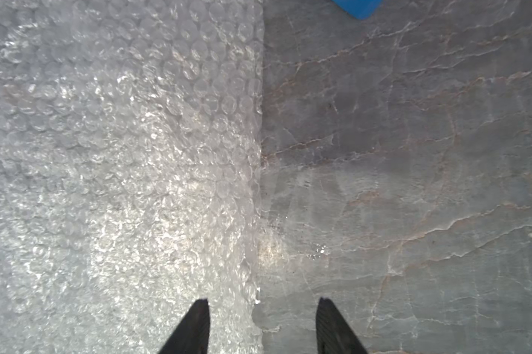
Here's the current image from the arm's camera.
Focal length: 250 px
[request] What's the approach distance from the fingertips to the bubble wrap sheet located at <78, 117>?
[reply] 9.5 centimetres from the fingertips.
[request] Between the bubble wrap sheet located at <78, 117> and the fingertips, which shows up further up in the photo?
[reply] The bubble wrap sheet located at <78, 117> is further up in the photo.
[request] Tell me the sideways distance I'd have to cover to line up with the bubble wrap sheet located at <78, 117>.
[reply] About 11.7 centimetres to the left.
